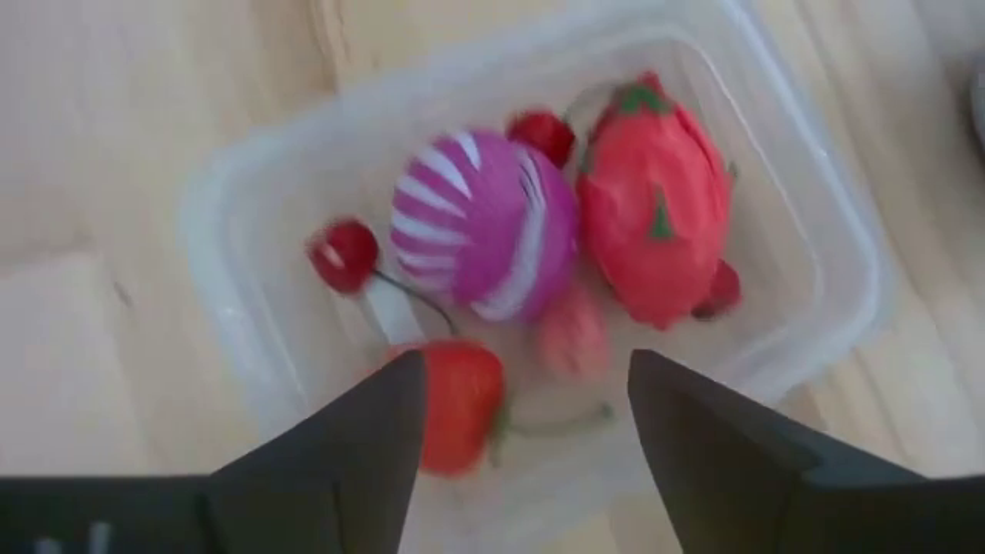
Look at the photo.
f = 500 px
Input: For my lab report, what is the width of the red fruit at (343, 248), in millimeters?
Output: 20mm
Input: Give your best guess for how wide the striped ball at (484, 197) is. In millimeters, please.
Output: 56mm
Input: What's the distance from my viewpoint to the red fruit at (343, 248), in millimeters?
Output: 155mm
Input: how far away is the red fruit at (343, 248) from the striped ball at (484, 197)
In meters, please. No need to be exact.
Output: 0.05m
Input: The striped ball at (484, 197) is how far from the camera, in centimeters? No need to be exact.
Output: 14cm
